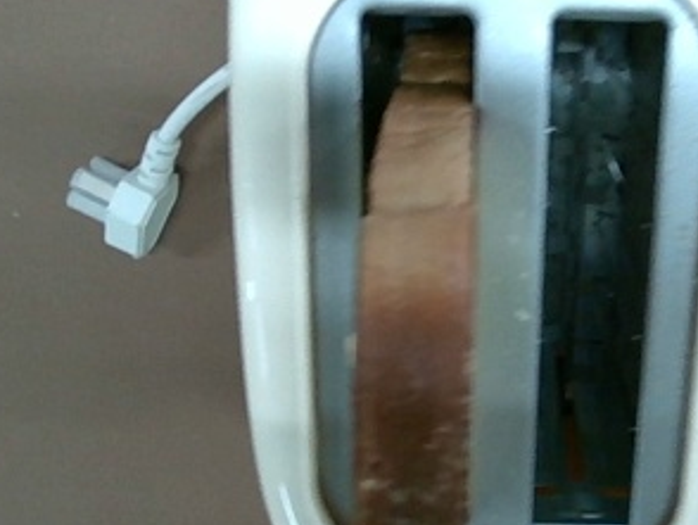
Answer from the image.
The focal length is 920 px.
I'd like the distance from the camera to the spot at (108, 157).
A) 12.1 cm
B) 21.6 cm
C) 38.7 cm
C
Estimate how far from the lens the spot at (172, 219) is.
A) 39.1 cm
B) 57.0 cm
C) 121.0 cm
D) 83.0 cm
A
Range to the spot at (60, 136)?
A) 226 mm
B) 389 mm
B
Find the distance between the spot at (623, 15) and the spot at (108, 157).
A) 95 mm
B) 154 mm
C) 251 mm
C
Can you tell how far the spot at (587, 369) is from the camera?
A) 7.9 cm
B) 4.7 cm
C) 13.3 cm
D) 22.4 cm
D
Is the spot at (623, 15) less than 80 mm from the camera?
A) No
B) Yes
A
